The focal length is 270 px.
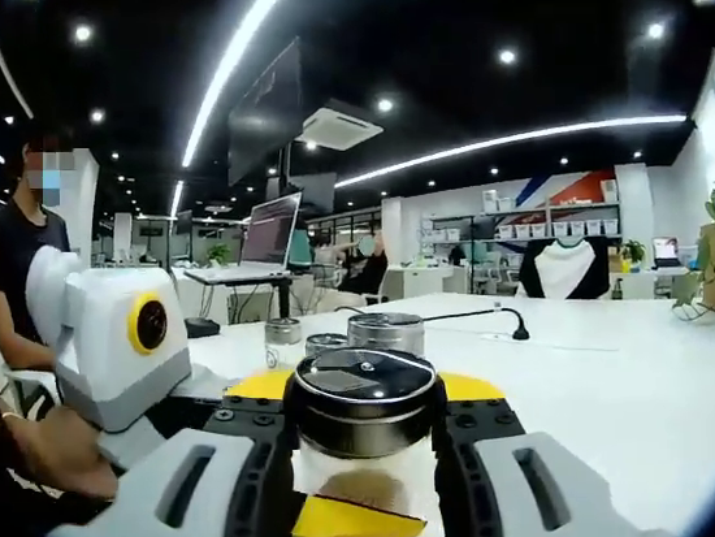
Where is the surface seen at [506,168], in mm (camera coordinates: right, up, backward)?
(3055, 2023, -4774)

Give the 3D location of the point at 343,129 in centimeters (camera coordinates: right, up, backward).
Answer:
(-17.9, 172.3, -310.4)

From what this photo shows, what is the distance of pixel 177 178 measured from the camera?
447.9cm

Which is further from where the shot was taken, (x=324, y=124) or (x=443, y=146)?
(x=443, y=146)

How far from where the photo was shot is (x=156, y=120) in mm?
2620

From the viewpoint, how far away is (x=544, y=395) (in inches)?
9.71

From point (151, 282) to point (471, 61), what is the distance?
122.44 inches

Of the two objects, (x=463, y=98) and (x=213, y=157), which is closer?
(x=463, y=98)

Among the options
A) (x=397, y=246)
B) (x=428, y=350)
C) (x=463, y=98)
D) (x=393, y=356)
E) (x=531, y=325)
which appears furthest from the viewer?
(x=397, y=246)

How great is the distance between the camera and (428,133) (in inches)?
145.93

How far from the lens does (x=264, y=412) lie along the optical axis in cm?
7.4

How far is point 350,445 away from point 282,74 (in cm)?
91.3

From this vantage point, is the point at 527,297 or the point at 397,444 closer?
the point at 397,444

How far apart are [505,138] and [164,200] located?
669.3cm

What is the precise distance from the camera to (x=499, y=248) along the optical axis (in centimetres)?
485.7

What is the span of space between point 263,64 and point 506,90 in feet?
9.042

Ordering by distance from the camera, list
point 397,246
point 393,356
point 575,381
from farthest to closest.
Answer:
point 397,246
point 575,381
point 393,356

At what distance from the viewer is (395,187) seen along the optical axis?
5.663m

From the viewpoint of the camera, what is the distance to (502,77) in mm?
2175

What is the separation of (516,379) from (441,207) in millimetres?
5754

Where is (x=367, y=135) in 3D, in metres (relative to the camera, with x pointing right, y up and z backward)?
(0.120, 1.720, -3.279)

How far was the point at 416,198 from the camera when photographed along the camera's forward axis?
5.823 m

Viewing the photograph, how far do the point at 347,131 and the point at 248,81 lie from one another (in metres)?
1.413
